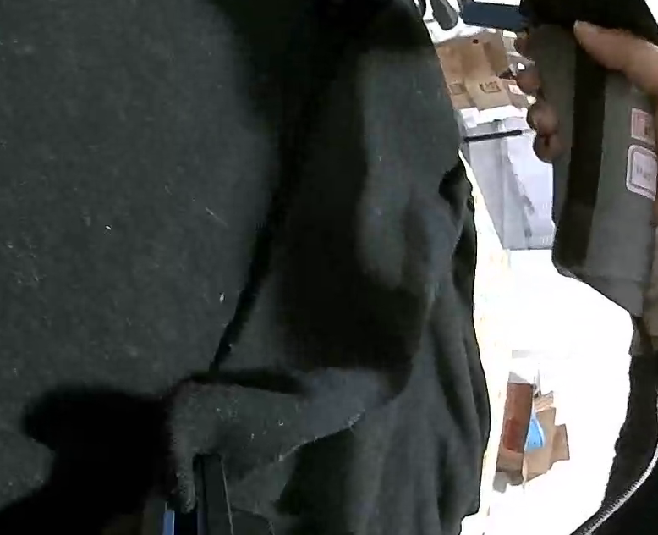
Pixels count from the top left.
Operator: How much distance separates the camera from the surface at (x=570, y=478)? (in m) Return JSON.
Robot: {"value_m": 2.97}
Operator: Which one's further back, the surface at (x=65, y=377) or the surface at (x=529, y=341)? Return JSON.
Robot: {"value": "surface at (x=529, y=341)"}
Operator: Quick one: depth of the surface at (x=485, y=309)? (in m) Return JSON.
Robot: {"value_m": 0.47}
